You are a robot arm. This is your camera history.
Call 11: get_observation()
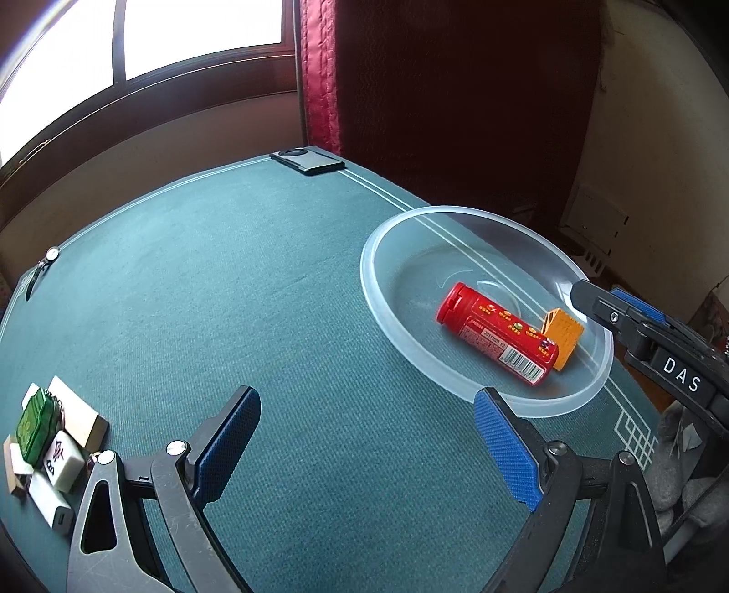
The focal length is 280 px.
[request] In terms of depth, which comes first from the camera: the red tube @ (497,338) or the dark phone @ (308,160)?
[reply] red tube
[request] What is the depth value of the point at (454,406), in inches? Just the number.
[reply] 6.5
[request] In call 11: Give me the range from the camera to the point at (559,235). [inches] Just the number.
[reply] 62.2
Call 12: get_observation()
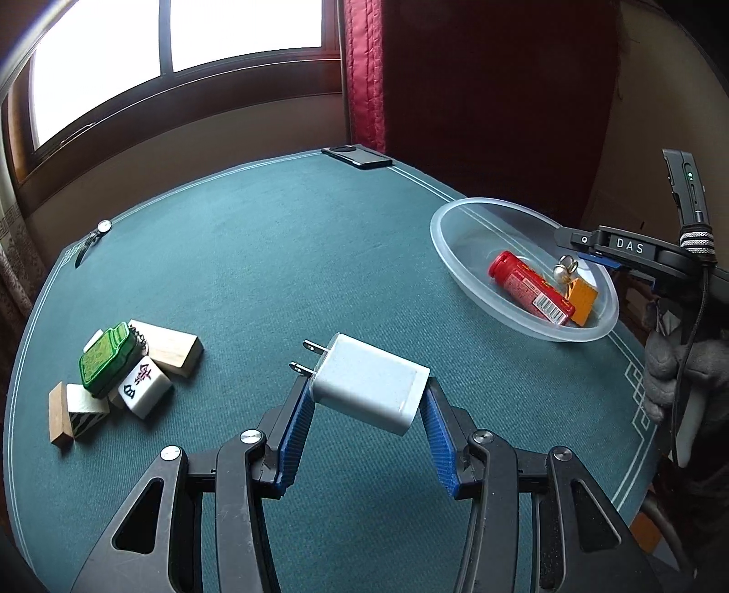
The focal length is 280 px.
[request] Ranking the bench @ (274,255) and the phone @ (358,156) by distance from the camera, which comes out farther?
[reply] phone
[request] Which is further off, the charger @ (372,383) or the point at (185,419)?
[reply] point at (185,419)
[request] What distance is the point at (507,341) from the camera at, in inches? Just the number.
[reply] 8.4
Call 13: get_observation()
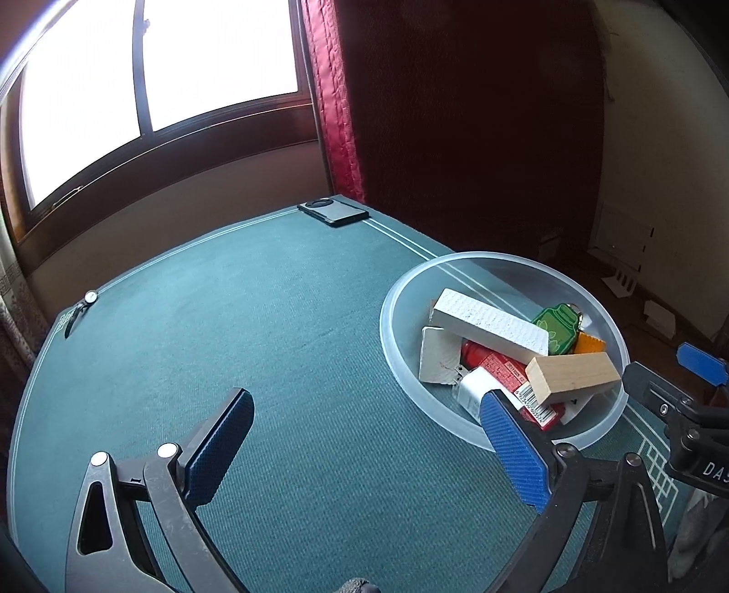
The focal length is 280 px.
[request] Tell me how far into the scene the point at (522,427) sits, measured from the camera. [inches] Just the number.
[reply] 3.1
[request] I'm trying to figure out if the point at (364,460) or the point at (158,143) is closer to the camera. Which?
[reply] point at (364,460)
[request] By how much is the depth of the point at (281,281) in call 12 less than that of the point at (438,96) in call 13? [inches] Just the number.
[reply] 9.0
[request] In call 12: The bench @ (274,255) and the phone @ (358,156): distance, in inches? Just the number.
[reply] 13.4
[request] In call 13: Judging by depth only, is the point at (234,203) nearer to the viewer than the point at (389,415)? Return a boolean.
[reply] false
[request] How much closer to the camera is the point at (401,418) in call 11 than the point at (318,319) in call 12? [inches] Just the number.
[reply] 2.5
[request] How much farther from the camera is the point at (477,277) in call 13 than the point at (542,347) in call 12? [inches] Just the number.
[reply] 3.9
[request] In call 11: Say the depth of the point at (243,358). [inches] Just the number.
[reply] 7.0
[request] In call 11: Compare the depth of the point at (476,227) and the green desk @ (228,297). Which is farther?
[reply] point at (476,227)
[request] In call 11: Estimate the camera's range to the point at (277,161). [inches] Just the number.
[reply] 18.1
